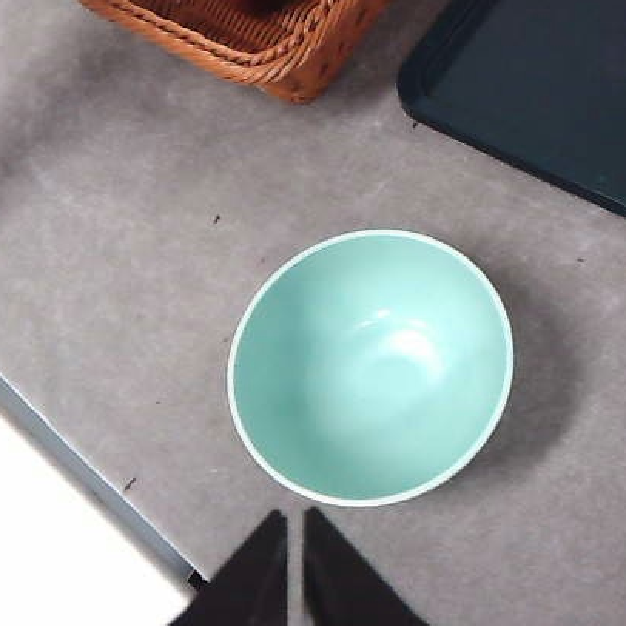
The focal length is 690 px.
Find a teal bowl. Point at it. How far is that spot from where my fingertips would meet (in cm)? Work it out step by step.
Where the fingertips would meet: pixel (296, 531), depth ≈ 12.3 cm
Teal bowl: pixel (369, 363), depth ≈ 34.2 cm
Ahead = object depth - fingertip depth = 34.2 - 12.3 = 21.9 cm
Right of the fingertips ≈ 3.7 cm
Down from the fingertips ≈ -3.1 cm
Straight-line distance = sqrt(ahead^2 + right^2 + down^2) = sqrt(21.9^2 + 3.7^2 + (-3.1)^2) = 22.4 cm
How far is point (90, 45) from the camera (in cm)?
48.9
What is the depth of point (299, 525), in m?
0.330
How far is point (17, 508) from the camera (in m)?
0.385
